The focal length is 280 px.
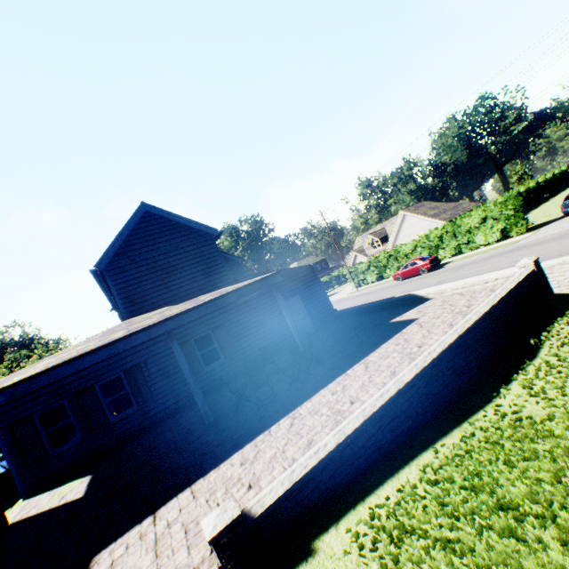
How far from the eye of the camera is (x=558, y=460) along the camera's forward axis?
327cm

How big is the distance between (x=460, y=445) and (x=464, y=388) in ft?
6.69

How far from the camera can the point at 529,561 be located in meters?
2.42

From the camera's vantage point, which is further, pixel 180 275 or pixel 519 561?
pixel 180 275

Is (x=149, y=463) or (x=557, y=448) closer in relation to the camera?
(x=557, y=448)

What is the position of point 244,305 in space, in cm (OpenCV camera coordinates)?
(-206, 109, 1478)

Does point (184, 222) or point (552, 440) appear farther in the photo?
point (184, 222)

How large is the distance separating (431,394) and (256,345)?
1013 cm

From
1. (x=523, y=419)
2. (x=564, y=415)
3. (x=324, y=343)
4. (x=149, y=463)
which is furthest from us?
(x=324, y=343)

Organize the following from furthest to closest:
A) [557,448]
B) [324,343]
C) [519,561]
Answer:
[324,343], [557,448], [519,561]

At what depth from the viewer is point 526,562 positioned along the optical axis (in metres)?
2.37

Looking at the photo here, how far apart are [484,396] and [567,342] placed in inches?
87.4

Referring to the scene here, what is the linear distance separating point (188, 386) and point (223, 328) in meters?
3.00

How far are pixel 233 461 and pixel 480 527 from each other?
4.40 m

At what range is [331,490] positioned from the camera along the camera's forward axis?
414 centimetres

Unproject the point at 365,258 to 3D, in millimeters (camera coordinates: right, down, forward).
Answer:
(14547, -4690, 50875)

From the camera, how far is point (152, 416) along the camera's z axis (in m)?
11.9

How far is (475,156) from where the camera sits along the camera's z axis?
3017 inches

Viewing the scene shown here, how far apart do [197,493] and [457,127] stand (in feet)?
306

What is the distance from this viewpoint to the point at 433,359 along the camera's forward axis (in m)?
5.61

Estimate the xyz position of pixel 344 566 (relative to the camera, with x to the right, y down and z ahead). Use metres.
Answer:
(0.64, 3.02, 3.05)

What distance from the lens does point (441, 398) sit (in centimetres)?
550

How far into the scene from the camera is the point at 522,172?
195 ft
